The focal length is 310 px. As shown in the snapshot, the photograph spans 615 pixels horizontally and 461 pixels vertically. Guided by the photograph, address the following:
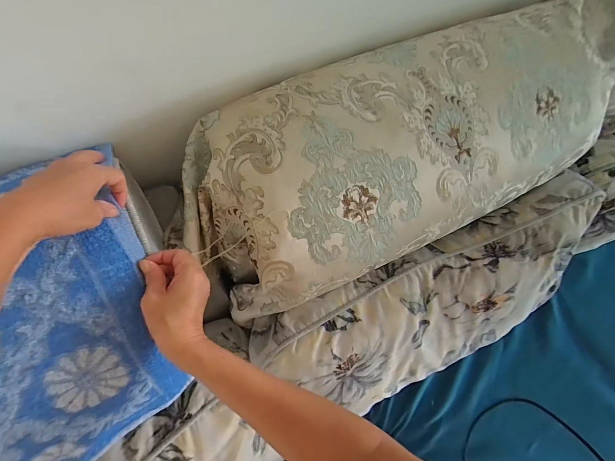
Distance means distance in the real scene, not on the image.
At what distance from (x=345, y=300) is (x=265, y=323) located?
0.478 feet

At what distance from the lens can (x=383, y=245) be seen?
476mm

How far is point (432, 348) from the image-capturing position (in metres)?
0.682

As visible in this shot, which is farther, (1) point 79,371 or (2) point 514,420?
(2) point 514,420

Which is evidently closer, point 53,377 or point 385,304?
point 53,377

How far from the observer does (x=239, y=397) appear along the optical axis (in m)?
0.322

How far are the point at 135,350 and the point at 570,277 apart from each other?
1.193m

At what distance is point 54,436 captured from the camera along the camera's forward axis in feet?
1.125

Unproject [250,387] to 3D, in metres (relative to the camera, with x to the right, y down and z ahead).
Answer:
(-0.058, 0.159, 0.322)

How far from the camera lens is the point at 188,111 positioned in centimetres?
47.1

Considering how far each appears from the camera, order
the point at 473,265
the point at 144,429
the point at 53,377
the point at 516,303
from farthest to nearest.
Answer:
the point at 516,303 → the point at 473,265 → the point at 144,429 → the point at 53,377

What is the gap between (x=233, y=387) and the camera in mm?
321

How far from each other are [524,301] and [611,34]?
0.566 metres

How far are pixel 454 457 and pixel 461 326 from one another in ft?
1.176

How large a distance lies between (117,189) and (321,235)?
0.249m

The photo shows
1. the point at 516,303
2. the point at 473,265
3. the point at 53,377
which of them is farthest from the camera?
the point at 516,303

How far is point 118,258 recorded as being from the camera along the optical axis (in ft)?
1.129

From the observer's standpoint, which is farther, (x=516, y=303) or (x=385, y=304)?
(x=516, y=303)

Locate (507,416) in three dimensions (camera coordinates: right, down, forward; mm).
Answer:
(461, 429, 752)

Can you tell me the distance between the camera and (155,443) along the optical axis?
506mm

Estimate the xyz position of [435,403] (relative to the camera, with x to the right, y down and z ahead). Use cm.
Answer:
(32.4, 44.0, 82.2)

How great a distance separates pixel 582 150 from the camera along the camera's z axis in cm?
59.7

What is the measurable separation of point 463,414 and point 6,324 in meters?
0.928
